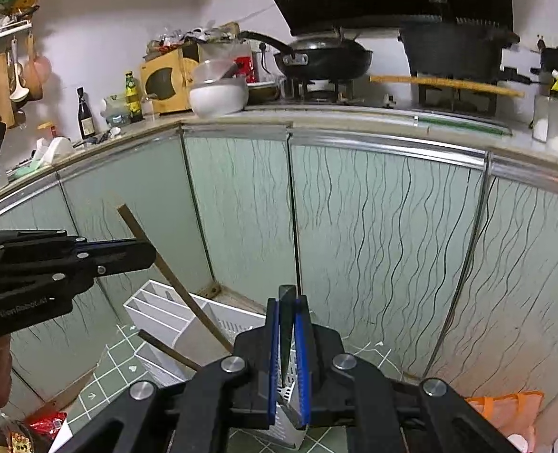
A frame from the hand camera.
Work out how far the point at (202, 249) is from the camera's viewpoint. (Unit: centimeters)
113.9
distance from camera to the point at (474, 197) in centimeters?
44.7
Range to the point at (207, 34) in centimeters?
97.6
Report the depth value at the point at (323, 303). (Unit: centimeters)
83.8
